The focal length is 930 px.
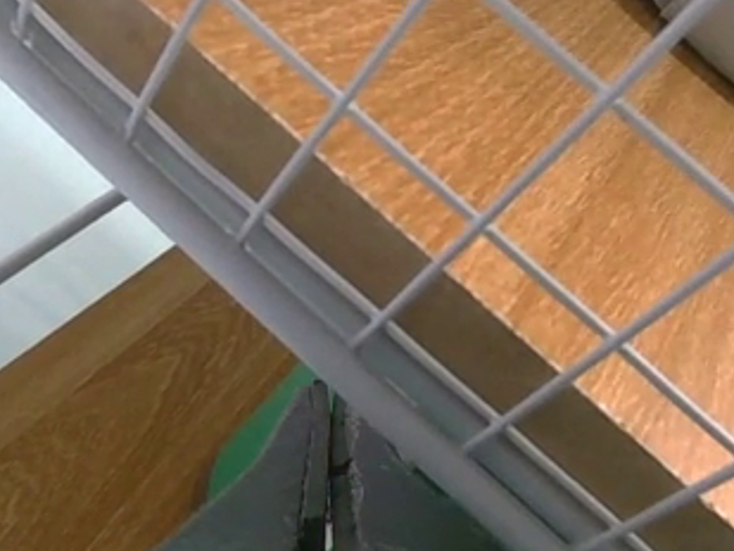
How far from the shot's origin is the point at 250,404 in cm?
27.1

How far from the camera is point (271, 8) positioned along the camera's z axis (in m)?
0.08

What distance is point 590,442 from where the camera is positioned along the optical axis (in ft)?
0.24

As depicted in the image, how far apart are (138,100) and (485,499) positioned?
0.142 ft

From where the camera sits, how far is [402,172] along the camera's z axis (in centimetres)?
7.7

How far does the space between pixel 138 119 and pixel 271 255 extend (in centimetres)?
1.5

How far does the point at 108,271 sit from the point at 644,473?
0.53m

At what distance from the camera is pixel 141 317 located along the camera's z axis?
269 mm

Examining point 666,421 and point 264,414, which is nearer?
point 666,421

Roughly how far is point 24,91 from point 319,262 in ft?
0.09

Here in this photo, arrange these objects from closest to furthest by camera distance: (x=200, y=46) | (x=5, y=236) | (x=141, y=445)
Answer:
(x=200, y=46) < (x=141, y=445) < (x=5, y=236)

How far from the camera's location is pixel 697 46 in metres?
0.14

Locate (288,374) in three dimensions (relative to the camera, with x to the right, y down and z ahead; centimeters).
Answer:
(-2.4, 3.1, 28.6)

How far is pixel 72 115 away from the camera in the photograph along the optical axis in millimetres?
76

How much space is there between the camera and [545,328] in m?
0.07

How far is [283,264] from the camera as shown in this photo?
76mm

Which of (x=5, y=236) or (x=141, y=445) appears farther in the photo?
(x=5, y=236)

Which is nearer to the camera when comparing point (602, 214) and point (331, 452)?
point (602, 214)

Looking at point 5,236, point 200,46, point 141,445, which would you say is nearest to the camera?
point 200,46

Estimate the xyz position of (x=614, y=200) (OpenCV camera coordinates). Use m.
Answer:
(0.025, -0.008, 0.095)

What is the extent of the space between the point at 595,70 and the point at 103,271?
496 millimetres

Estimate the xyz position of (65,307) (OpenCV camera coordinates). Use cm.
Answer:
(-17.9, 2.0, 54.0)

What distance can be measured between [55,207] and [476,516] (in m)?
0.55
